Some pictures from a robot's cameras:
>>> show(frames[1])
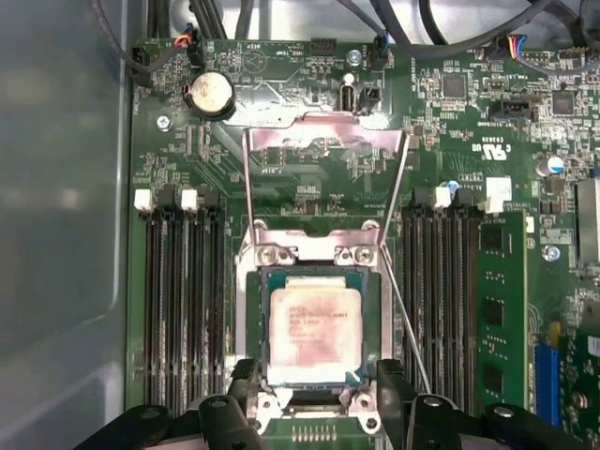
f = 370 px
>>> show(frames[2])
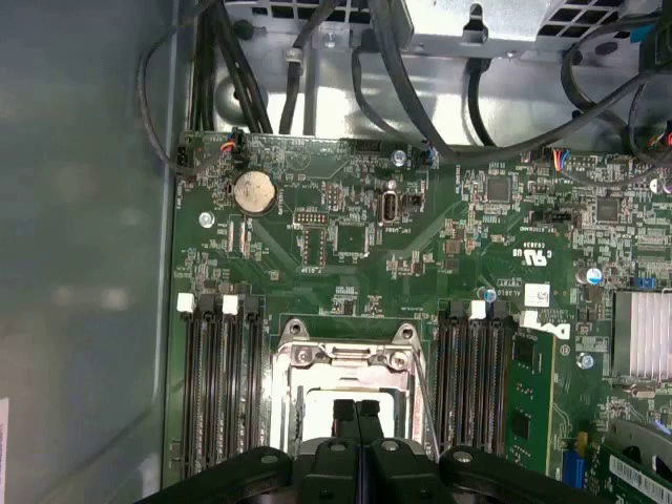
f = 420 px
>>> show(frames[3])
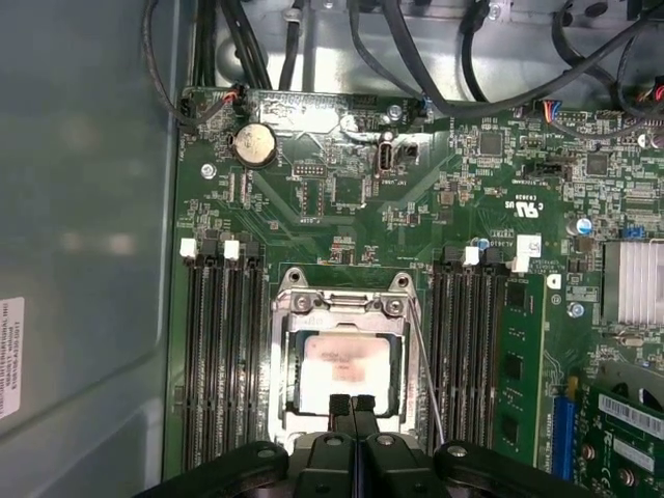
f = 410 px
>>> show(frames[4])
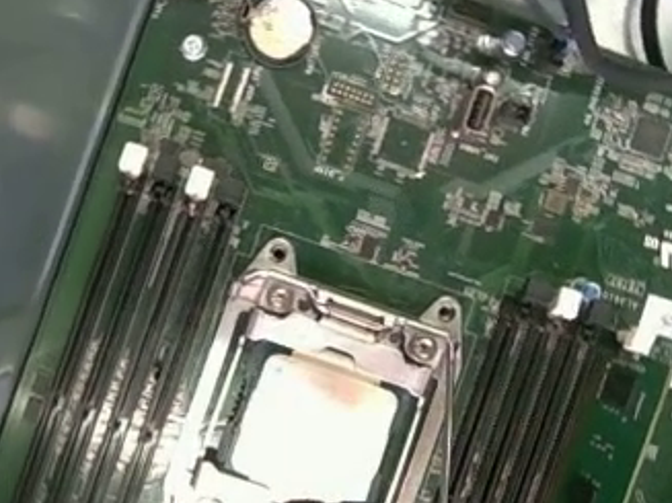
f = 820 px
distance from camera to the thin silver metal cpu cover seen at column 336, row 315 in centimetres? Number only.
25.1
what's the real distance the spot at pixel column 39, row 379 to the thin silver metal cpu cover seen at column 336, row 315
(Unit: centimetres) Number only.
9.3
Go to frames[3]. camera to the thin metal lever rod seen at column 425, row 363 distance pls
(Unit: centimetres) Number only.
21.0
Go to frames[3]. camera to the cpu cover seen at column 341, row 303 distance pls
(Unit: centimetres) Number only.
20.6
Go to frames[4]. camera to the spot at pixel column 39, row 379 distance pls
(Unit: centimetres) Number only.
24.8
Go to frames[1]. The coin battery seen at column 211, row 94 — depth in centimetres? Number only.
17.8
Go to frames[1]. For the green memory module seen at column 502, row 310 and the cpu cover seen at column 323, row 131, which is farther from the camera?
green memory module
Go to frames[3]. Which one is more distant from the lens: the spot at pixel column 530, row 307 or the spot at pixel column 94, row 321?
spot at pixel column 530, row 307
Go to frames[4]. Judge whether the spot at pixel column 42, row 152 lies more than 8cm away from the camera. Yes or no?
yes
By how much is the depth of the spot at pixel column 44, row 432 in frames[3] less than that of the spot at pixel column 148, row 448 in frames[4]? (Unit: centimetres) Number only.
13.1
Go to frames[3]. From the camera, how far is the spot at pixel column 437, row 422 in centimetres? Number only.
21.0
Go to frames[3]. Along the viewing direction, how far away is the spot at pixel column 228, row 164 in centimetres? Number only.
21.1
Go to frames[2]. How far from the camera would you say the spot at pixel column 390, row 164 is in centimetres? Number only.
21.0
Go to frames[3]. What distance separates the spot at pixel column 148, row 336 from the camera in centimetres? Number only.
19.1
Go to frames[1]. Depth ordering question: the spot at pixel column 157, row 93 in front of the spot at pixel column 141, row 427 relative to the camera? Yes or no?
no
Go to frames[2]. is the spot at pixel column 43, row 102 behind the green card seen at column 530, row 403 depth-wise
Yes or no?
no
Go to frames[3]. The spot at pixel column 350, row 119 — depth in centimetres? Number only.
21.3
